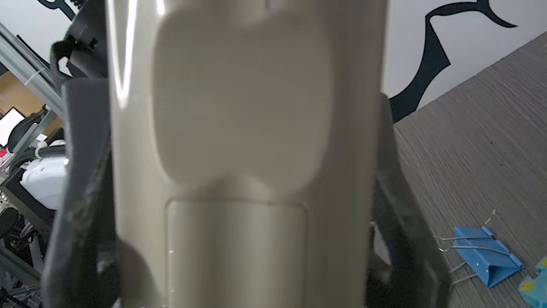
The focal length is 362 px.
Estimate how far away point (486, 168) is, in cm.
40.0
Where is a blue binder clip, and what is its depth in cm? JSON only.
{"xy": [486, 259], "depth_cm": 32.0}
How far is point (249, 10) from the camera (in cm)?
5.5
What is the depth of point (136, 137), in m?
0.06
